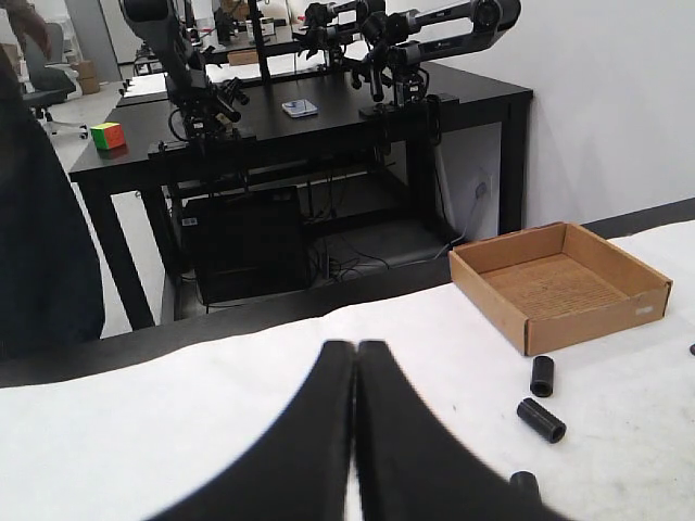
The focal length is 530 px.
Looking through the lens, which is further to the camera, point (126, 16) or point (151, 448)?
point (126, 16)

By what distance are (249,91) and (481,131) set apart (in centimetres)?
85.1

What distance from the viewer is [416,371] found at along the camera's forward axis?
19.05 inches

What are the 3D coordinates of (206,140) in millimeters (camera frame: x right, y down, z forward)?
(-334, -229, 1267)

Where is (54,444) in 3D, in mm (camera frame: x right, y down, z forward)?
(-246, 174, 453)

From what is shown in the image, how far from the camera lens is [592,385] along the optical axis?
446 mm

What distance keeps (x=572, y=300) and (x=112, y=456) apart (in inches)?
17.75

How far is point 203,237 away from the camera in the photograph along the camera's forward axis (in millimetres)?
1892

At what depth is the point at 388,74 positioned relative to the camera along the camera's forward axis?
141.4 cm

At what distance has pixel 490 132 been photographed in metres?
1.64

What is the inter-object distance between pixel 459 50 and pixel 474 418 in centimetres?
101.8

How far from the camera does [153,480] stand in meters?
0.41

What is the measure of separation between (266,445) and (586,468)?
373mm

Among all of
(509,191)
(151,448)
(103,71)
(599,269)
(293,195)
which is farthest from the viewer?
(103,71)

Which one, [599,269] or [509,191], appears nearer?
[599,269]

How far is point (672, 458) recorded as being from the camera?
0.38m

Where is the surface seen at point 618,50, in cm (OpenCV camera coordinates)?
(56.5, -39.2, 113.4)

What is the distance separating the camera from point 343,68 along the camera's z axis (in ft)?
6.77

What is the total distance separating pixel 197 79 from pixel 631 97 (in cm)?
94.3

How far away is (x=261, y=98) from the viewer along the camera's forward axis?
5.983ft

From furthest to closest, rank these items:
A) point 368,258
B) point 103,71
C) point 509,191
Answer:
point 103,71, point 368,258, point 509,191

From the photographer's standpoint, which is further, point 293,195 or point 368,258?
point 368,258

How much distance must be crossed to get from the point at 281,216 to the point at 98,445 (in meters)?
1.47
